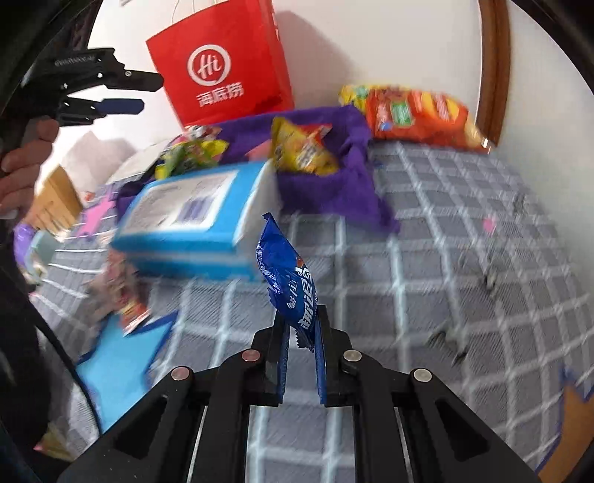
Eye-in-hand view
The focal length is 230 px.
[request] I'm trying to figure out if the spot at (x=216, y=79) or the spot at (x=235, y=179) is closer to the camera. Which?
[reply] the spot at (x=235, y=179)
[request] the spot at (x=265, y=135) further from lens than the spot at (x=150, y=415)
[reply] yes
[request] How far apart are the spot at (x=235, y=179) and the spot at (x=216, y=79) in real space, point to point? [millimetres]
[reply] 297 millimeters
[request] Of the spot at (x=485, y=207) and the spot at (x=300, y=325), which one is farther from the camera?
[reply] the spot at (x=485, y=207)
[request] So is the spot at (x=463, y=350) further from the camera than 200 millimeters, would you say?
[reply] no
